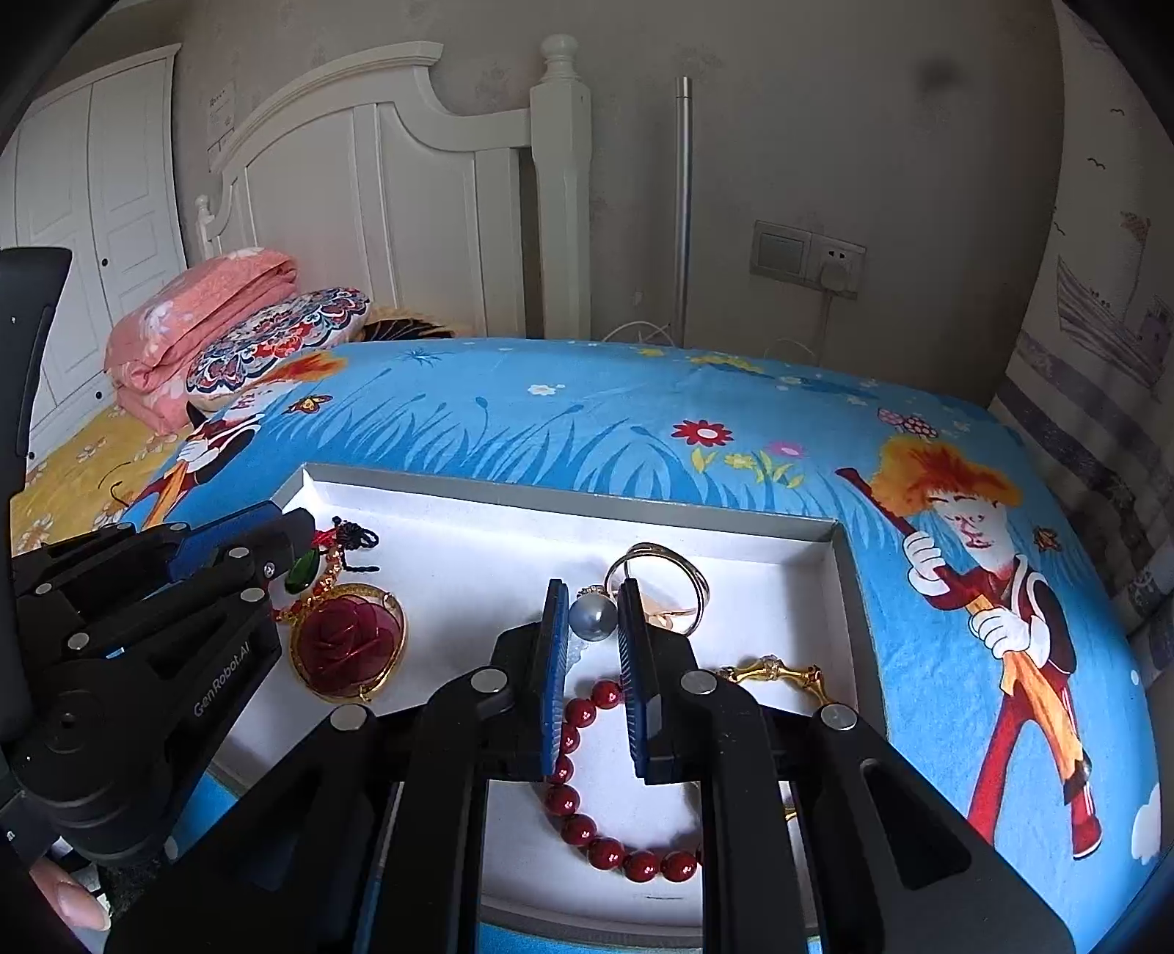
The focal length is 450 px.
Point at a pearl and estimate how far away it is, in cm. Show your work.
Pixel: (593, 617)
Opposite edges: (578, 636), (608, 597)
Apparent size = √((608 - 578)² + (636 - 597)²) = 49 px
Actual size ≈ 1.4 cm
Depth = focal length · actual size / apparent size = 450 · 1.4 / 49 = 12.9 cm
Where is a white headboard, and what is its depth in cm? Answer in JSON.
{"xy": [389, 197], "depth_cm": 71.0}
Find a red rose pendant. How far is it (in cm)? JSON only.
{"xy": [348, 643], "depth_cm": 15.4}
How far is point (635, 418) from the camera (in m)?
0.314
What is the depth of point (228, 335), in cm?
59.8
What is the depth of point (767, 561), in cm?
20.4
